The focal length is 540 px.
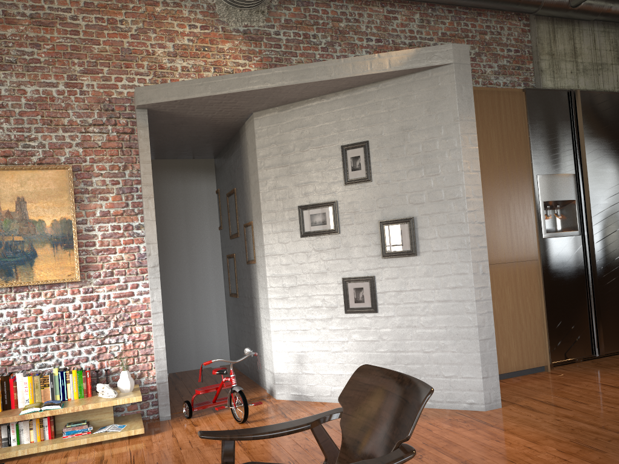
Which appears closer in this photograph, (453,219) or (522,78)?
(453,219)

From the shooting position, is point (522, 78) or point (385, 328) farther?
point (522, 78)

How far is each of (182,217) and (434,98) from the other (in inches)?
163

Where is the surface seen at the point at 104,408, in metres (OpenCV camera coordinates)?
(-1.80, 1.40, 4.71)

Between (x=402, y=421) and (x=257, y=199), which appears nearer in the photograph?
(x=402, y=421)

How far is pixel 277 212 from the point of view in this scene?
5407mm

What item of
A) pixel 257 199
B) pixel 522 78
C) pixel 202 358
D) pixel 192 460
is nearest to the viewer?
pixel 192 460

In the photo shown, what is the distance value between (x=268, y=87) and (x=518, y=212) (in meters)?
2.90

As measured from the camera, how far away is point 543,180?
571cm

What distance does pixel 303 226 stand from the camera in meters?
5.26

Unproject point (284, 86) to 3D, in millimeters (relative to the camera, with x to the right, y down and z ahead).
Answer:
(-225, -1459, 4805)

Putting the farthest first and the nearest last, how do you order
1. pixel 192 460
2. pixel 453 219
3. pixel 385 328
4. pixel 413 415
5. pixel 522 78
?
1. pixel 522 78
2. pixel 385 328
3. pixel 453 219
4. pixel 192 460
5. pixel 413 415

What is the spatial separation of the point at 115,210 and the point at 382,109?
8.79ft

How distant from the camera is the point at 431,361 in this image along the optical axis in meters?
4.69

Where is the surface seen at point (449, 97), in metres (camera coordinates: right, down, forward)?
(1.20, -1.30, 4.58)

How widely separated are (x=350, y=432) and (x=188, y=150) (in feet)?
17.1

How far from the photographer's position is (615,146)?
6139mm

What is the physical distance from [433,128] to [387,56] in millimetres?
739

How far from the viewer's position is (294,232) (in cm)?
532

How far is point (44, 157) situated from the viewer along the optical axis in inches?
193

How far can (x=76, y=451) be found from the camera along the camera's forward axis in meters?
4.34

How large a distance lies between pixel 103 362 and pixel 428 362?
2.98 metres

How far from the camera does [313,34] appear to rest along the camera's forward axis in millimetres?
5900
